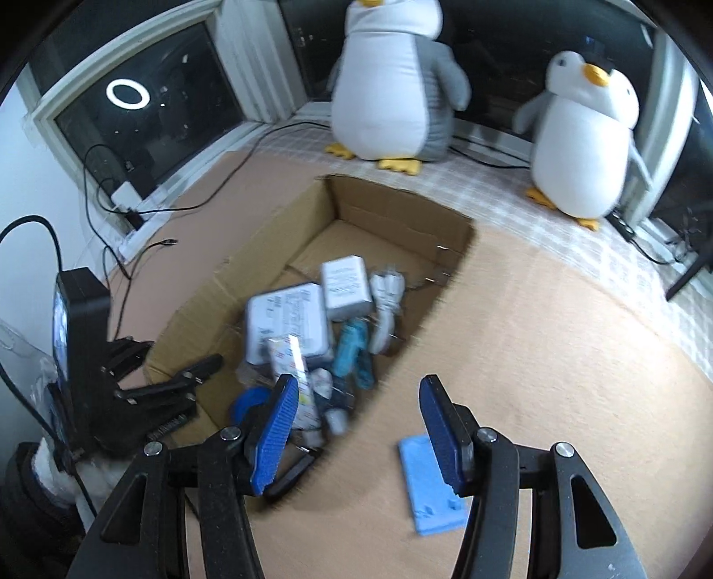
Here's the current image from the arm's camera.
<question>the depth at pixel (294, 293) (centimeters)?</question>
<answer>Roughly 22.9cm.</answer>
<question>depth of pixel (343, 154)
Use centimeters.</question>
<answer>Roughly 39.1cm.</answer>
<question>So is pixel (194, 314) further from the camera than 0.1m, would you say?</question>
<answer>Yes.</answer>
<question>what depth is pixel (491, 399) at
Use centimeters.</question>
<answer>Roughly 18.2cm.</answer>
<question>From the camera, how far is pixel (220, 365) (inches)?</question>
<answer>Roughly 8.9in.</answer>
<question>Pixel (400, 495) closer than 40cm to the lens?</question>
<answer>Yes.</answer>
